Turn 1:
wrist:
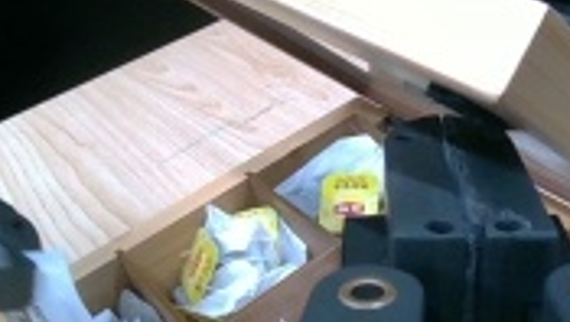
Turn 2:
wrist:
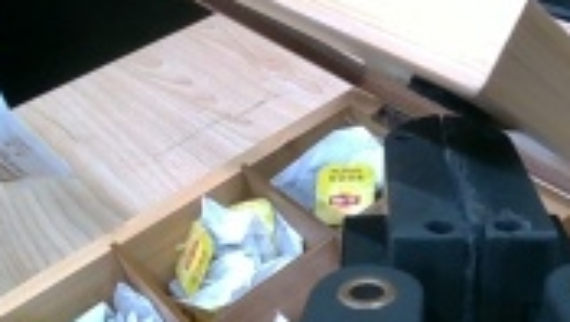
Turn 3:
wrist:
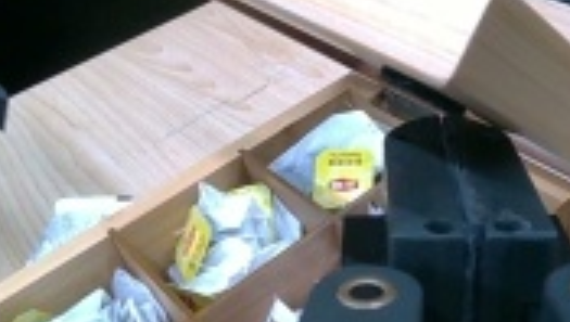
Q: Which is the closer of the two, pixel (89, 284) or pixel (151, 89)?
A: pixel (89, 284)
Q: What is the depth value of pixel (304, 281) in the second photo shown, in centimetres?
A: ~29.6 cm
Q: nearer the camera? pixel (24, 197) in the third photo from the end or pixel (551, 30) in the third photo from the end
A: pixel (551, 30) in the third photo from the end
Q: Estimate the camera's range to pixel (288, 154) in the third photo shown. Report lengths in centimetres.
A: ~35.1 cm
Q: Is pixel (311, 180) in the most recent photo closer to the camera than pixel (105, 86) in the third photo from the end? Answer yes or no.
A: yes
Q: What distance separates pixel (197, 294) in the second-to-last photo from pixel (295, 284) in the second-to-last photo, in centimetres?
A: ~4.8 cm
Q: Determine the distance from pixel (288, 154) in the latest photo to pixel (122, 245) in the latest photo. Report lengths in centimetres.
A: ~8.8 cm
